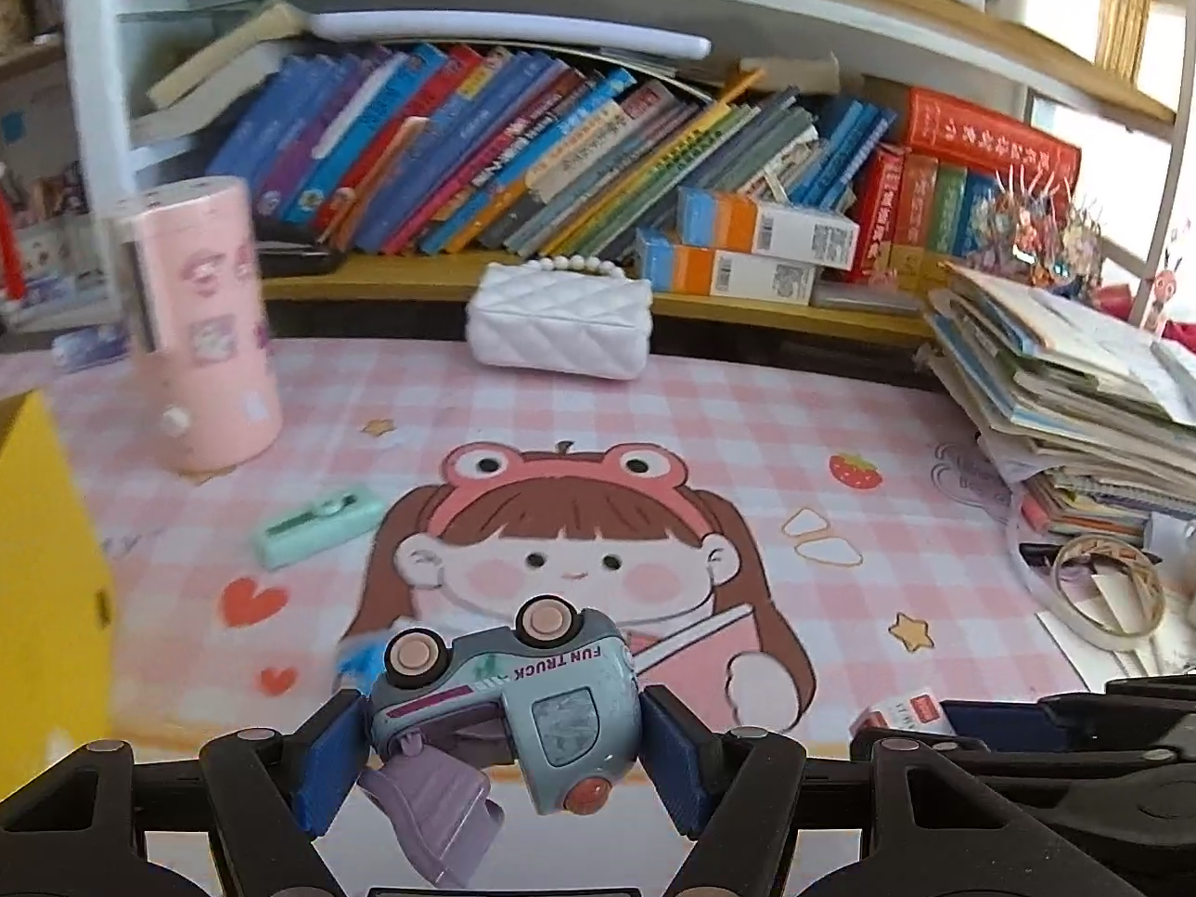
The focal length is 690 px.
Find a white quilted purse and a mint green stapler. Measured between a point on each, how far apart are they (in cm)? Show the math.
White quilted purse: at (559, 331), depth ≈ 43.8 cm
Mint green stapler: at (317, 526), depth ≈ 32.6 cm
Offset in the image plane ≈ 17.9 cm
Depth offset = 43.8 − 32.6 = 11.2 cm
Straight-line distance = √(offset in the image plane² + depth offset²) = √(17.9² + 11.2²) = 21.1 cm
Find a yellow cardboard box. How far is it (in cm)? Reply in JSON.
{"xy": [14, 600], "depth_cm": 18.2}
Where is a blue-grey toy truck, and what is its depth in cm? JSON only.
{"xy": [524, 711], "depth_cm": 12.3}
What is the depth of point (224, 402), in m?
0.361
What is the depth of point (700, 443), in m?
0.415
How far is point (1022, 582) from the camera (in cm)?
32.1
